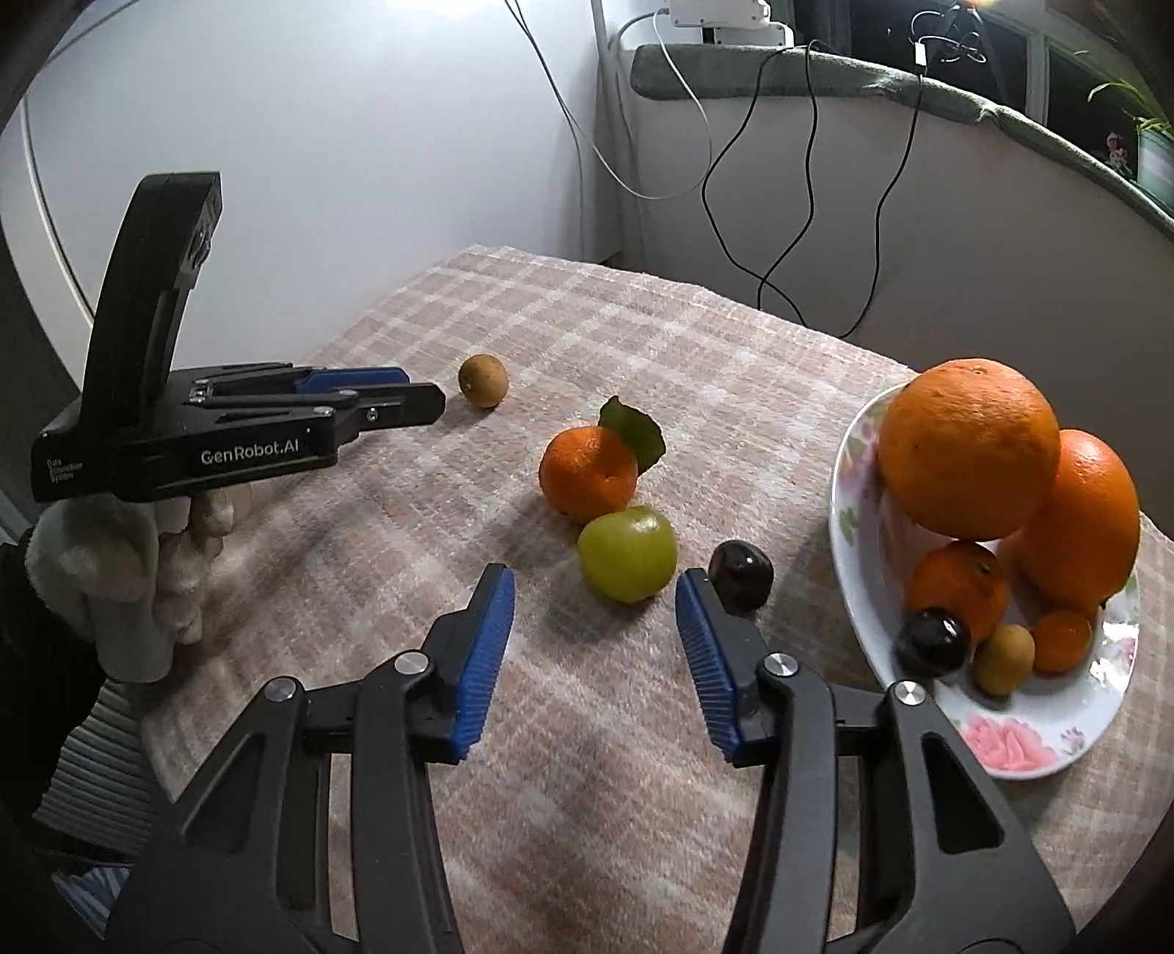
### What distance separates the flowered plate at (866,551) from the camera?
12.9cm

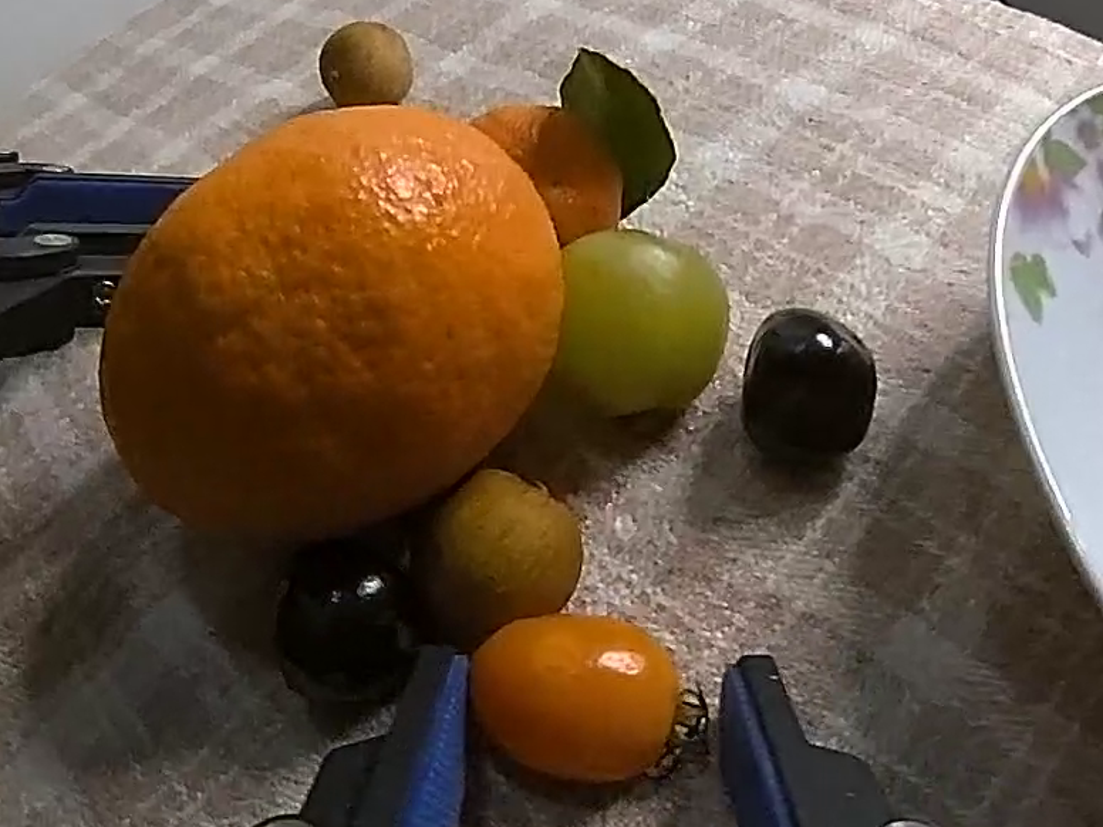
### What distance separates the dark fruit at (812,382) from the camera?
13.4cm

